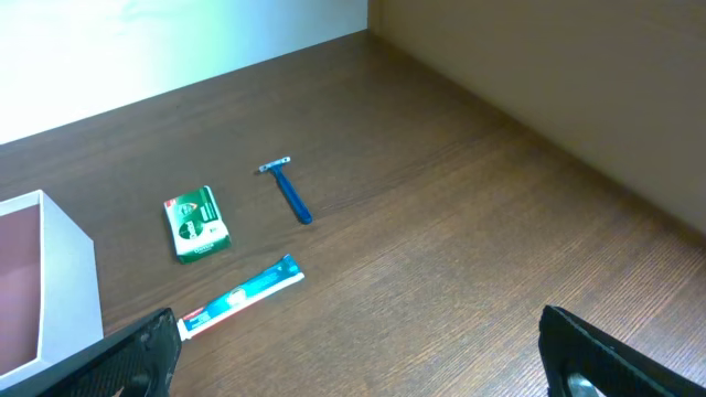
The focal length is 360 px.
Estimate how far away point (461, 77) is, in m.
0.64
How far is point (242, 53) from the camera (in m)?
0.68
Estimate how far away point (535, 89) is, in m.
0.54
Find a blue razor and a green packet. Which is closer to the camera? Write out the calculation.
Blue razor: pixel (273, 165), depth: about 49.9 cm
Green packet: pixel (200, 232), depth: about 40.2 cm
Compare the depths: 40.2 < 49.9
Closer to the camera: green packet
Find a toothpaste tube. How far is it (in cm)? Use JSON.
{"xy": [282, 275], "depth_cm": 38.4}
